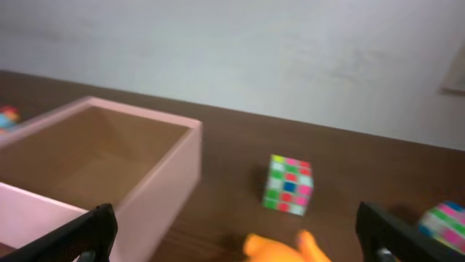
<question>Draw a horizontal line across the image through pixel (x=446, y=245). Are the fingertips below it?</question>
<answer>No.</answer>
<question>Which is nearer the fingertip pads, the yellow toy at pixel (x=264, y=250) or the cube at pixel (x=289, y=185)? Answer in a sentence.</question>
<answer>The closer one is the yellow toy.</answer>
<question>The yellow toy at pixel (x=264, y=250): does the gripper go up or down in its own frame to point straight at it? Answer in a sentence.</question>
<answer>It's down.</answer>
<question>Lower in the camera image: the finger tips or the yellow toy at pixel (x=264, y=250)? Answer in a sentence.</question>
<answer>In the camera image, the yellow toy at pixel (x=264, y=250) appears lower than the finger tips.</answer>
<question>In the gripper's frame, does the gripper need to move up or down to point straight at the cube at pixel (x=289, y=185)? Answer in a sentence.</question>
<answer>Move the gripper down.</answer>
